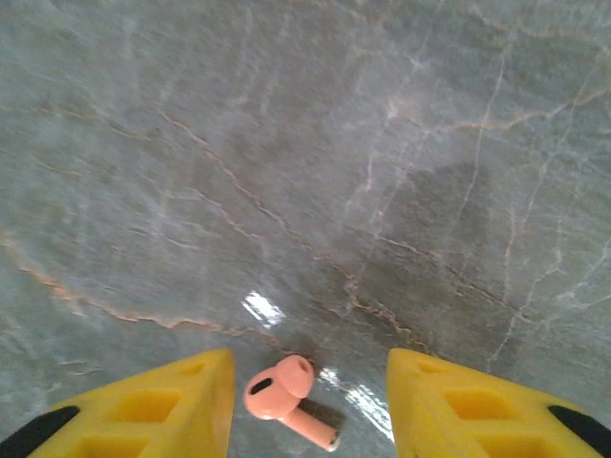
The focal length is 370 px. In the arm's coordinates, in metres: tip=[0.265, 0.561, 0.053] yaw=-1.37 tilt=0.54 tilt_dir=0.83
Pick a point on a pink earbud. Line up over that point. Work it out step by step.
Pink earbud: at (274, 391)
Going straight down, the gripper lands at: (337, 336)
Error right in the picture ≈ -0.017 m
Error up in the picture ≈ -0.017 m
Picture right, in the arm's axes = (cos(yaw), sin(yaw)) = (cos(-1.37), sin(-1.37)) = (0.199, -0.980)
Picture up, in the arm's axes = (-sin(yaw), cos(yaw)) = (0.980, 0.199)
Move = error right × picture right + error up × picture up = -0.017 × (0.199, -0.980) + (-0.017) × (0.980, 0.199) = (-0.020, 0.013) m
Target = tip + move = (0.265, 0.561) + (-0.020, 0.013) = (0.245, 0.574) m
Length of the move = √((-0.020)² + 0.013²) = 0.024 m
Already lined up (within 0.02 m)? 0.024 ≥ 0.02, so no
